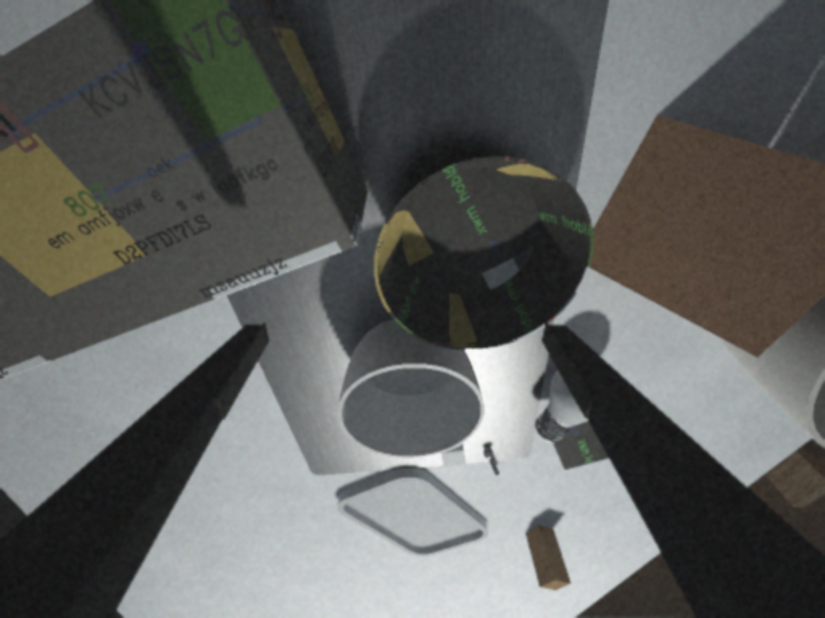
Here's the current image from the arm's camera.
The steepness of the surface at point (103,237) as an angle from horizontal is 0 deg.
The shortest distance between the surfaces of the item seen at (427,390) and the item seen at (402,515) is 114 mm.
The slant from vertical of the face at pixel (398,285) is 19 deg.
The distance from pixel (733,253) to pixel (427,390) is 225 mm.
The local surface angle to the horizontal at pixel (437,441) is 88 deg.
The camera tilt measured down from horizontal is 54 deg.
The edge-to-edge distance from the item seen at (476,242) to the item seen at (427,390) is 6 mm.
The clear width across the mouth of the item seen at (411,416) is 97 mm.
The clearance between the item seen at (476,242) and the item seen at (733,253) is 32 mm.
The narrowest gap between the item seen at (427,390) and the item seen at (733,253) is 99 mm.
